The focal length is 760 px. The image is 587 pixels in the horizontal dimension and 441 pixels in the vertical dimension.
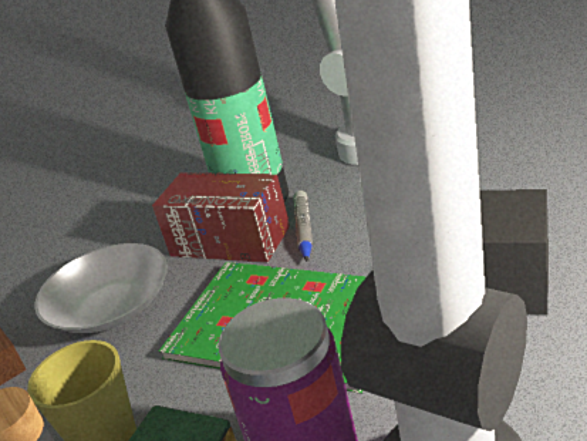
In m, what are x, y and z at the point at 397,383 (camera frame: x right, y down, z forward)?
(0.060, 0.094, 0.440)

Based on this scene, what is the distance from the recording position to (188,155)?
1.070 m

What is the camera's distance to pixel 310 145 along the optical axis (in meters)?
1.022

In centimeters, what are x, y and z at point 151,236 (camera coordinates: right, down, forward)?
(-16.9, 1.9, 91.0)

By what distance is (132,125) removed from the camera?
1.194m

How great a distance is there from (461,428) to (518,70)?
0.750 meters

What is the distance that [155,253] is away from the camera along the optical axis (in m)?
0.824

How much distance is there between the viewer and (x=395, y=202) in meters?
0.383

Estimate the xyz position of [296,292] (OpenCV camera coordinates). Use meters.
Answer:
(0.003, 0.071, 0.749)

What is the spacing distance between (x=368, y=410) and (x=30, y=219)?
0.580 meters

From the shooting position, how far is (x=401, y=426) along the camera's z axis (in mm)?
490

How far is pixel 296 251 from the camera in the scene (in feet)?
2.711

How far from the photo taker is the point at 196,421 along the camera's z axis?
0.612 meters

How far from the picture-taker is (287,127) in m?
1.083
